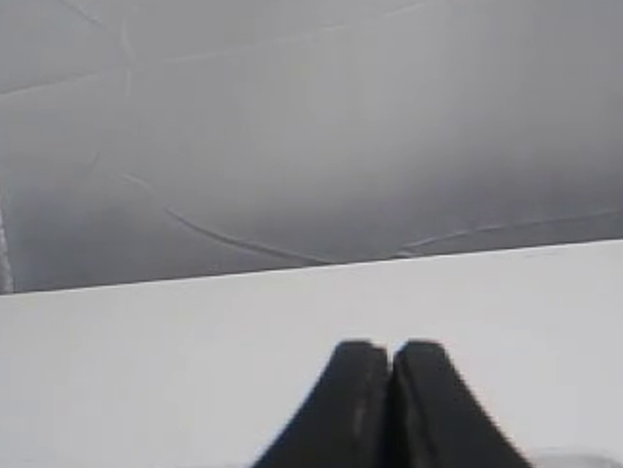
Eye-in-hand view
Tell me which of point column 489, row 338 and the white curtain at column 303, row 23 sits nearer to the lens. point column 489, row 338
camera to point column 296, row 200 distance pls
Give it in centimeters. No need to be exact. ~82 cm
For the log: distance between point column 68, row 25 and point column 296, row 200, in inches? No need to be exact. ~9 in
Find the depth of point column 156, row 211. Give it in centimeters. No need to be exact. ~83 cm
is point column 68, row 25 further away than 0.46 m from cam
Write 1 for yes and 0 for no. 1
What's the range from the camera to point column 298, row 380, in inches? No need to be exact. ~23 in
